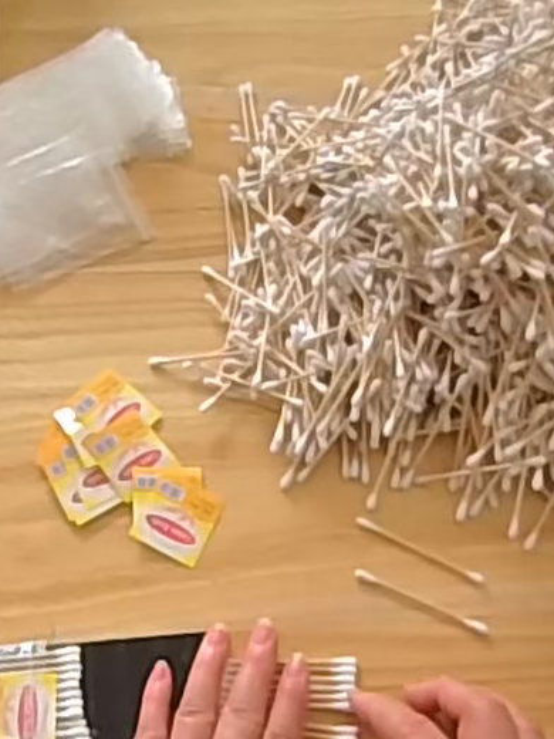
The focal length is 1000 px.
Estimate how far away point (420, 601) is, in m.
0.521
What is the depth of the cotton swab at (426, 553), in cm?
54.0
